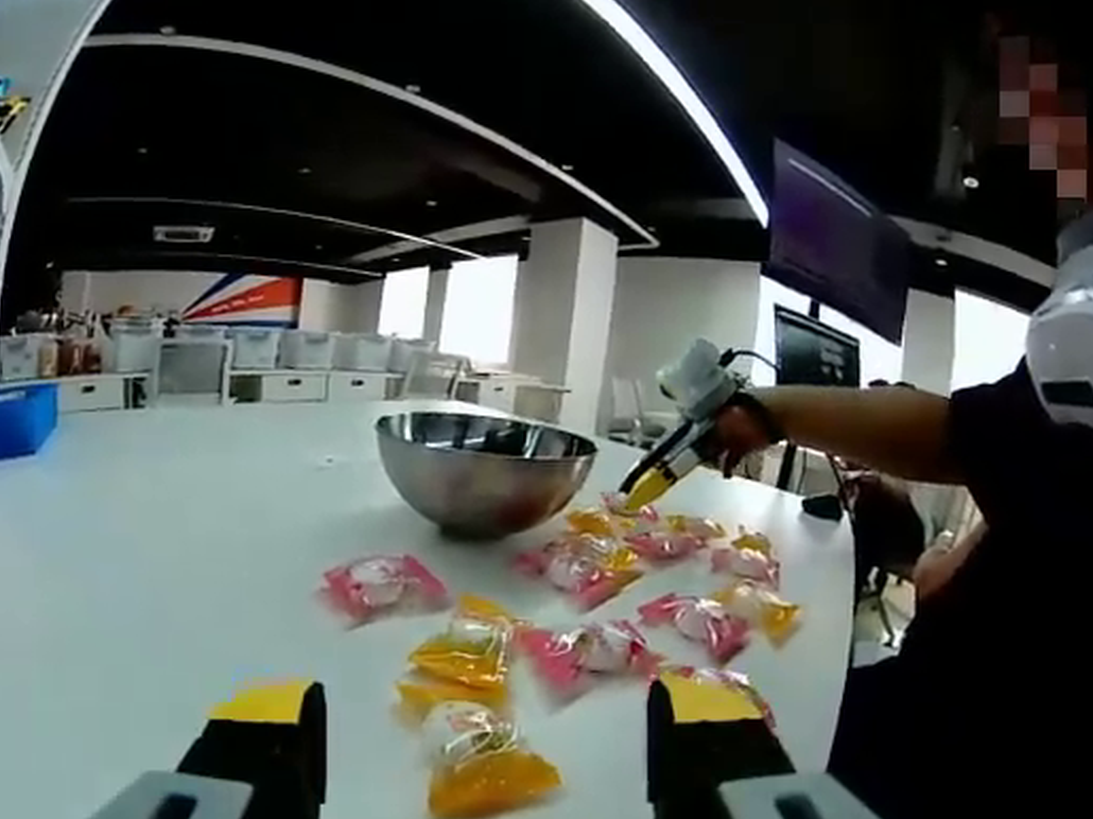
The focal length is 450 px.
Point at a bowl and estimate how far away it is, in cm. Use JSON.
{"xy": [489, 476], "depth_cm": 31.4}
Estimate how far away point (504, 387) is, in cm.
344.4
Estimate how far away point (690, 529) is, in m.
0.45
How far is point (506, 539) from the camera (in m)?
0.40
